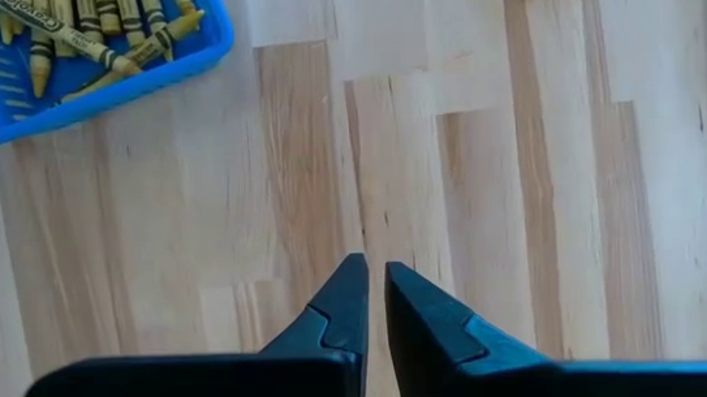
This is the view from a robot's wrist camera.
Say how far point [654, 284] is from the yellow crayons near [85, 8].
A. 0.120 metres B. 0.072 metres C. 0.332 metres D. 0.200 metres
C
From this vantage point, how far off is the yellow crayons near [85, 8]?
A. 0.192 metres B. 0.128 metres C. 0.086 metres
A
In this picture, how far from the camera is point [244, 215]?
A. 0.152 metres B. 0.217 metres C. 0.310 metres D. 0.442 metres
B
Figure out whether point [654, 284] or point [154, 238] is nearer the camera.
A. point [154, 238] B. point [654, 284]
A
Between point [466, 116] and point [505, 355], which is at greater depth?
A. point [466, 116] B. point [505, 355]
A
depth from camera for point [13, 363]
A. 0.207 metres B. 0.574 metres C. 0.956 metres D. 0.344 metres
A
